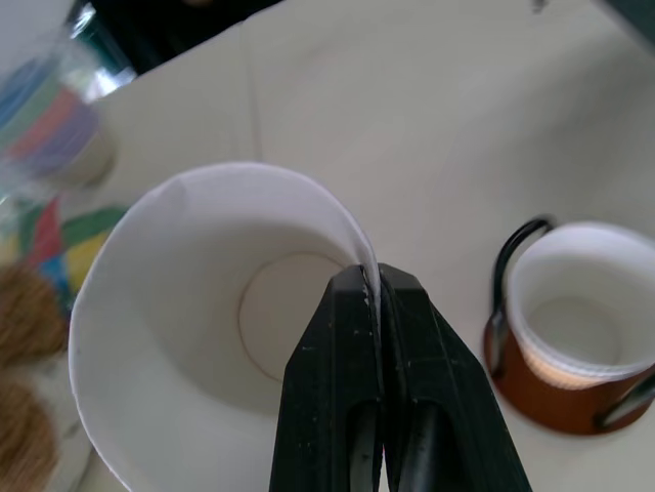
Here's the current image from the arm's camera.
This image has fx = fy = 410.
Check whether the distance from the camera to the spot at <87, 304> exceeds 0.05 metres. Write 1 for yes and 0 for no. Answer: 1
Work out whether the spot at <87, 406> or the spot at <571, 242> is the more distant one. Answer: Of the spot at <87, 406> and the spot at <571, 242>, the more distant from the viewpoint is the spot at <571, 242>.
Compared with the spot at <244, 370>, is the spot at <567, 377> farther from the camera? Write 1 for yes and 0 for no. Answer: 1
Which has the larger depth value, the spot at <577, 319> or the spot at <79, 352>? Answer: Between the spot at <577, 319> and the spot at <79, 352>, the greater distance from the camera belongs to the spot at <577, 319>.
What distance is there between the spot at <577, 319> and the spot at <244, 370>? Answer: The actual distance between the spot at <577, 319> and the spot at <244, 370> is close to 0.232 metres.
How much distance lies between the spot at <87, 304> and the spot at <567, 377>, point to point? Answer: The distance separating the spot at <87, 304> and the spot at <567, 377> is roughly 0.250 metres.
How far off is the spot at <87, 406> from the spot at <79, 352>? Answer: The estimated distance from the spot at <87, 406> to the spot at <79, 352> is 0.012 metres.
